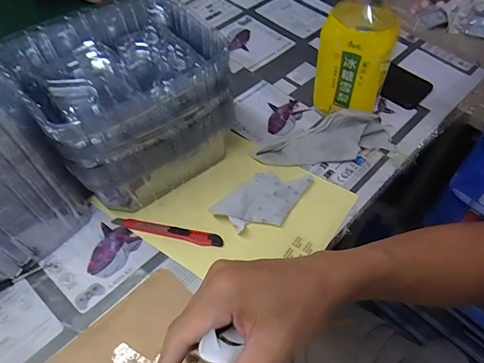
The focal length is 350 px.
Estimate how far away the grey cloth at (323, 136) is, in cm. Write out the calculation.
Edges: (252, 158), (385, 126)
Actual size parallel to the image plane ≈ 19.8 cm
Size in pixels = √((385 − 252)² + (158 − 126)²) = 137 px
Distance from the camera = focal length × actual size / size in pixels = 350 × 19.8 / 137 = 50.6 cm
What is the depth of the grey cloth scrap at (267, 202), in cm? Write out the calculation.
Edges: (237, 233), (313, 177)
Actual size parallel to the image plane ≈ 12.1 cm
Size in pixels = √((313 − 237)² + (233 − 177)²) = 94 px
Distance from the camera = focal length × actual size / size in pixels = 350 × 12.1 / 94 = 45.1 cm
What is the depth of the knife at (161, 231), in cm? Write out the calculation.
Edges: (113, 221), (223, 241)
Actual size parallel to the image plane ≈ 13.8 cm
Size in pixels = √((223 − 113)² + (241 − 221)²) = 112 px
Distance from the camera = focal length × actual size / size in pixels = 350 × 13.8 / 112 = 43.1 cm
